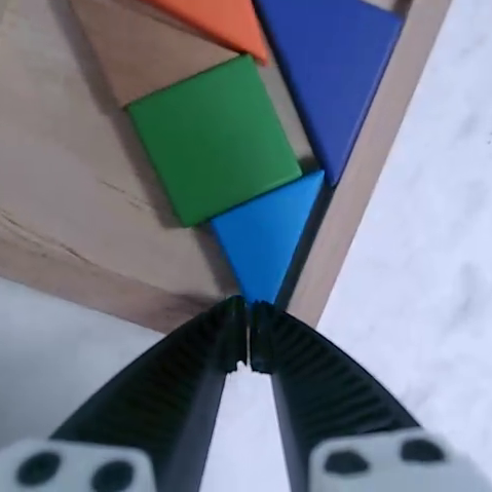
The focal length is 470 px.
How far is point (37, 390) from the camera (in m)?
0.137
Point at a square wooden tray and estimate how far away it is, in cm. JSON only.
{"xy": [47, 196], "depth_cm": 12.9}
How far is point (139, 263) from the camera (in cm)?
13.2
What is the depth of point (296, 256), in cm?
12.9
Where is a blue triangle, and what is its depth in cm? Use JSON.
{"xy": [333, 44], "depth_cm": 12.1}
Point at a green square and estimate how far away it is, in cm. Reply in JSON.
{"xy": [212, 135], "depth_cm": 12.2}
